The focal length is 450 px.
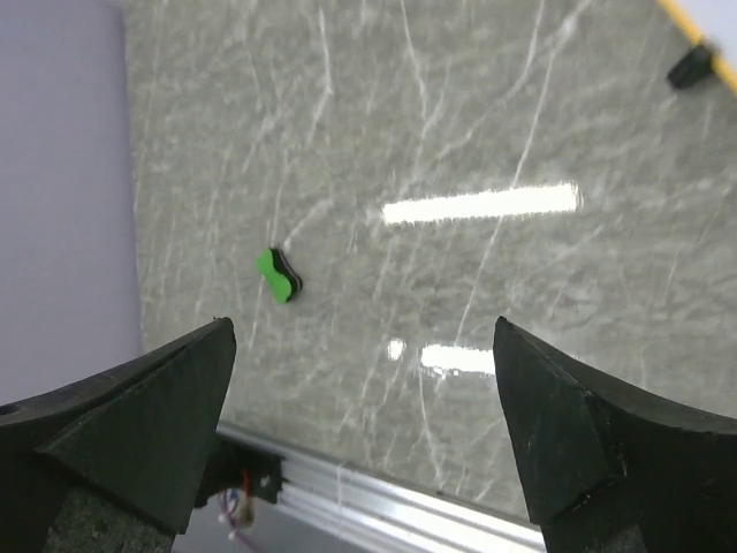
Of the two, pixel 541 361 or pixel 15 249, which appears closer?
pixel 541 361

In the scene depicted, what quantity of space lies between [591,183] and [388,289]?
225mm

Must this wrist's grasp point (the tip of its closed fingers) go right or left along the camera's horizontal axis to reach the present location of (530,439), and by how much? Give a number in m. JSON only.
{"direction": "right", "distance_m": 0.043}

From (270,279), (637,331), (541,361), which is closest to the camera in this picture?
(541,361)

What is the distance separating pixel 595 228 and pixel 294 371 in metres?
0.397

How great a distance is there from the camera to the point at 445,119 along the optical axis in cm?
44.2

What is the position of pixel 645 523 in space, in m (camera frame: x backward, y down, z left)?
(-0.067, 0.037, -0.040)

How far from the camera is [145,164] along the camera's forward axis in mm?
772

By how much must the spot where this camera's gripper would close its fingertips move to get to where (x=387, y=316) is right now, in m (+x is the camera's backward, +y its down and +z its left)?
(-0.346, 0.027, -0.016)

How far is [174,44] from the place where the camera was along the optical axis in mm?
701

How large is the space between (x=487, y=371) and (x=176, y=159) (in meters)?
0.581

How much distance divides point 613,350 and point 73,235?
0.818m

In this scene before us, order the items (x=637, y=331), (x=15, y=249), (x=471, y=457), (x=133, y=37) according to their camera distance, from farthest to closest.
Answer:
(x=133, y=37) > (x=15, y=249) > (x=471, y=457) > (x=637, y=331)

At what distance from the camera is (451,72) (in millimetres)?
435

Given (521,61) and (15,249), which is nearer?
(521,61)

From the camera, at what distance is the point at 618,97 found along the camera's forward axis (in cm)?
35.4

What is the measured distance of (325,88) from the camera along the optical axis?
0.528 metres

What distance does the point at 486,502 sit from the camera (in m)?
0.440

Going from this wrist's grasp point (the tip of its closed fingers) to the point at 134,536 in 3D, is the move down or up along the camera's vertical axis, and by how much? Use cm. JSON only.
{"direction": "down", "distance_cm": 3.5}

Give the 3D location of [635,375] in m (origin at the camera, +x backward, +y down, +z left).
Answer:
(-0.359, 0.081, -0.206)

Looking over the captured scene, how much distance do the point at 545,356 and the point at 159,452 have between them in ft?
0.299

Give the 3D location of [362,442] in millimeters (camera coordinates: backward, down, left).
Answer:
(-528, 197, 18)

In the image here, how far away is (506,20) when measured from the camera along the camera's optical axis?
0.401 meters

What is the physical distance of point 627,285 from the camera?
0.358m

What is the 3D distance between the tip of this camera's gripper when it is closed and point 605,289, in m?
0.291

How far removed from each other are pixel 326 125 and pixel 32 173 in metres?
0.522

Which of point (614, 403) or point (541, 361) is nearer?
point (614, 403)
